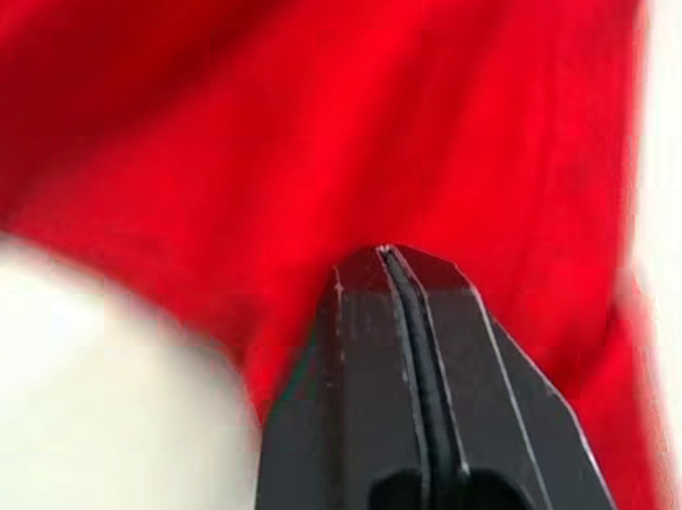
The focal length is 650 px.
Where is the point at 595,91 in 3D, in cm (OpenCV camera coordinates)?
(4.7, -3.0, 11.9)

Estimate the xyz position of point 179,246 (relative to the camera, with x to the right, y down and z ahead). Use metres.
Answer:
(-0.024, -0.001, 0.097)

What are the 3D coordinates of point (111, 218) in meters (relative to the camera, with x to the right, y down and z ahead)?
(-0.035, -0.006, 0.099)

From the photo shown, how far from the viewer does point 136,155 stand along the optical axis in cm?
10.1

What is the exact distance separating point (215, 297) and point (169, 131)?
28 mm

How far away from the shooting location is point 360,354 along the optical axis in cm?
6.7

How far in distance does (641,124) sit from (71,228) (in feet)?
0.334

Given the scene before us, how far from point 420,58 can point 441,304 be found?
5.6 cm

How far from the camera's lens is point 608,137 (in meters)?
0.117

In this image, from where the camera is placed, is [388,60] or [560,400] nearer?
[560,400]

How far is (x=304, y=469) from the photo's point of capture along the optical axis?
5.9cm

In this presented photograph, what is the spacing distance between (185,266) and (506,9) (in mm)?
76

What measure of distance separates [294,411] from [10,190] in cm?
6.3

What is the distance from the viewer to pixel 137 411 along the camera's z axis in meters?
0.100

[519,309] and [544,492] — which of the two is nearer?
[544,492]

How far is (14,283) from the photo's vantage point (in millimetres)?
101

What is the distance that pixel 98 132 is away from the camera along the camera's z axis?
3.94 inches

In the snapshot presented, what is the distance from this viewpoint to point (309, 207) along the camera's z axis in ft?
0.319

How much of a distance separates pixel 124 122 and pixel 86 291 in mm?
27

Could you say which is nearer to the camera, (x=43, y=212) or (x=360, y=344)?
(x=360, y=344)

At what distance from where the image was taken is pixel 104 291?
10.0cm
